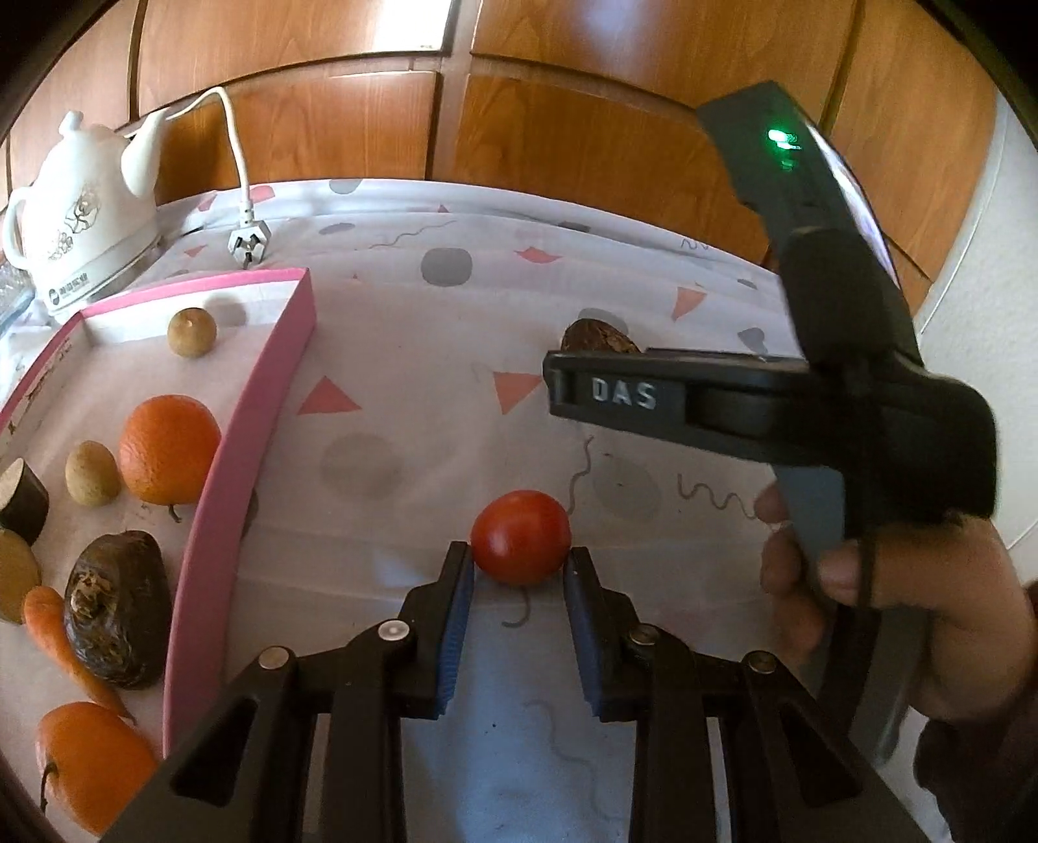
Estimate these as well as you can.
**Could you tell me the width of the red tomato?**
1.1 inches

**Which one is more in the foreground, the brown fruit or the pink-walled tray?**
the pink-walled tray

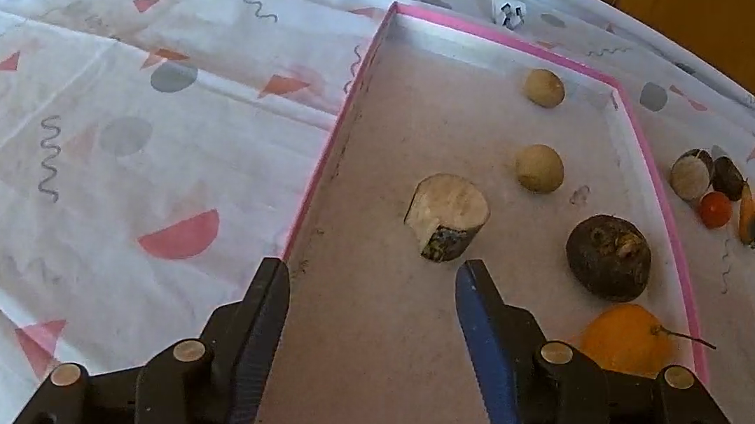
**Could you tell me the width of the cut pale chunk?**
1.2 inches

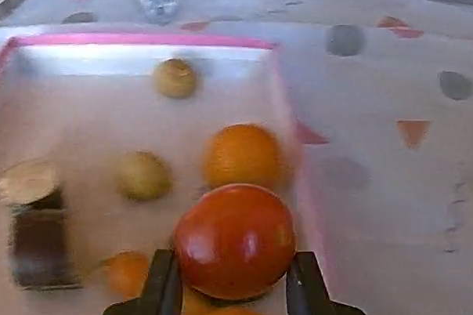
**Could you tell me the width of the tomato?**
1.1 inches

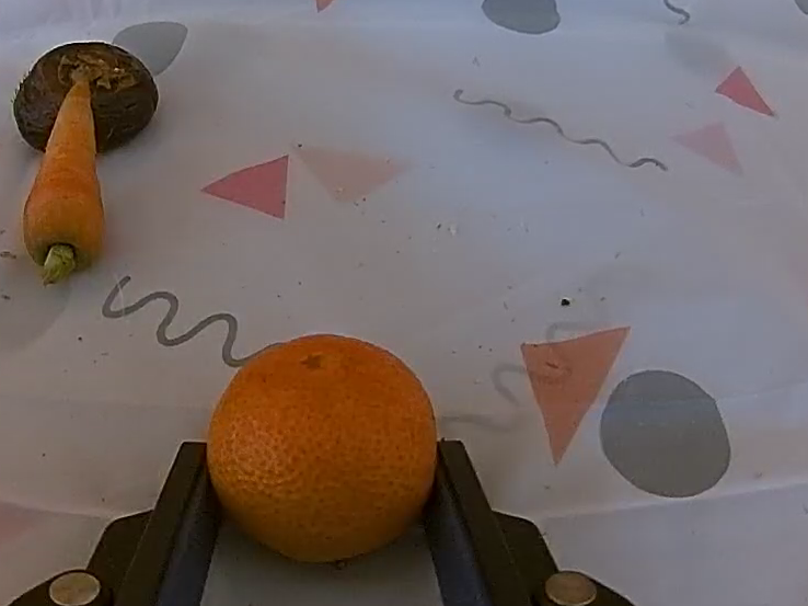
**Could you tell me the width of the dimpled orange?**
1.5 inches

